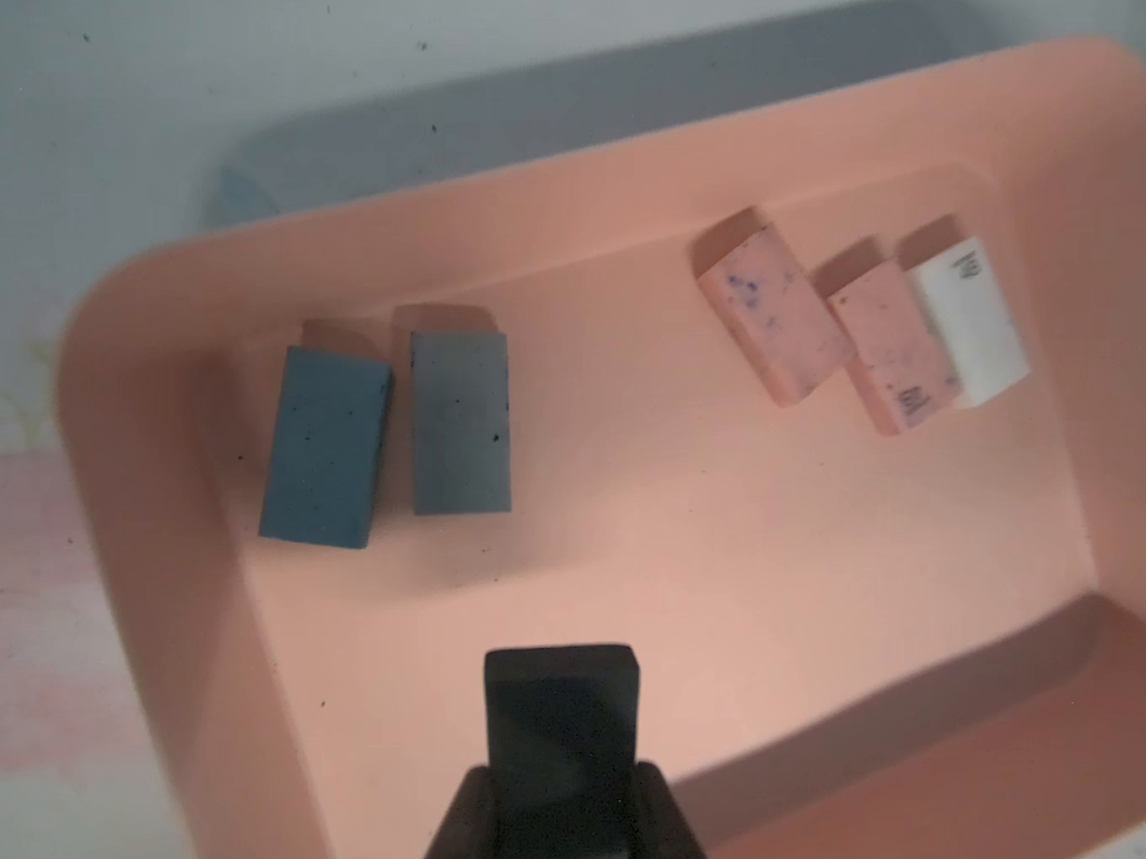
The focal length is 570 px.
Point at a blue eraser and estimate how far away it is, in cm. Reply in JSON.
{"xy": [336, 388], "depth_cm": 13.9}
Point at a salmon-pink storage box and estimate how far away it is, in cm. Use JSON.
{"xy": [954, 630], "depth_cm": 17.8}
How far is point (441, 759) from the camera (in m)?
0.149
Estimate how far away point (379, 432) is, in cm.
14.1
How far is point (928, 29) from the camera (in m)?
0.177
